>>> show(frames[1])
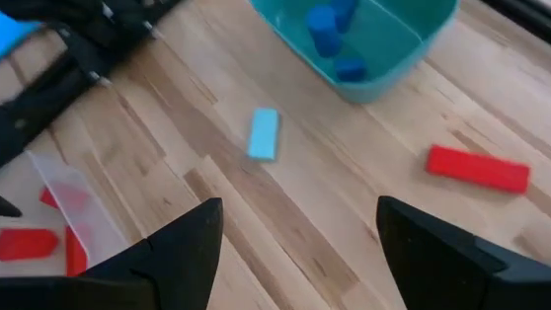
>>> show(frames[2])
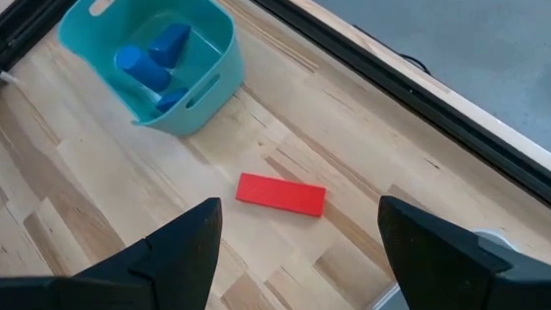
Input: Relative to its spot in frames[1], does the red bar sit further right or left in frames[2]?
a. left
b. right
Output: a
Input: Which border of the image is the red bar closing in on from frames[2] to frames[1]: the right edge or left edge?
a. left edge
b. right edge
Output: b
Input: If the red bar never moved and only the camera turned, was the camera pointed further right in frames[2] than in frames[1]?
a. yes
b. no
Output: a
